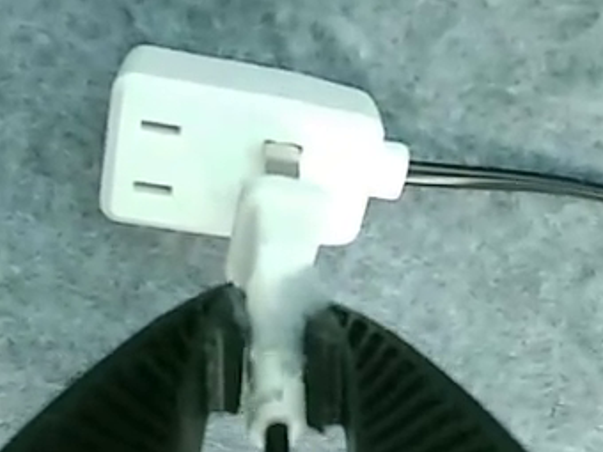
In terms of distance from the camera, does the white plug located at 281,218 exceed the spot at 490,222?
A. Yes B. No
B
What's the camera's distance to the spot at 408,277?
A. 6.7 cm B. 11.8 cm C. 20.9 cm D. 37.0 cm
C
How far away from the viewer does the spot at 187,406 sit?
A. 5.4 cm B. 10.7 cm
B
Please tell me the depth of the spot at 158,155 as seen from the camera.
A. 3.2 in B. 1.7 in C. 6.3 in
C
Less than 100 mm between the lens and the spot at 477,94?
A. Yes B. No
B
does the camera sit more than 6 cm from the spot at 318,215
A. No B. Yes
B
